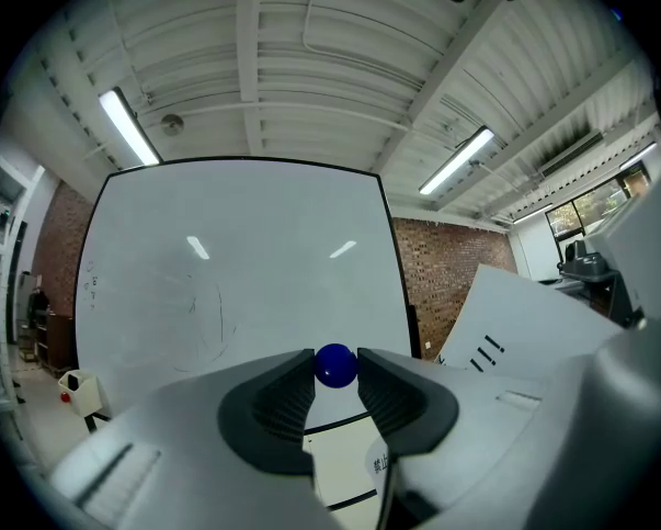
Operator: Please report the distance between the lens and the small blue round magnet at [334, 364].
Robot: 0.09 m.
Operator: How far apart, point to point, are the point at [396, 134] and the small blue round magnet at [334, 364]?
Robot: 2.11 m.
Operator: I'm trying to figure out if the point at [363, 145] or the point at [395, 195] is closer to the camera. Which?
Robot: The point at [363, 145].
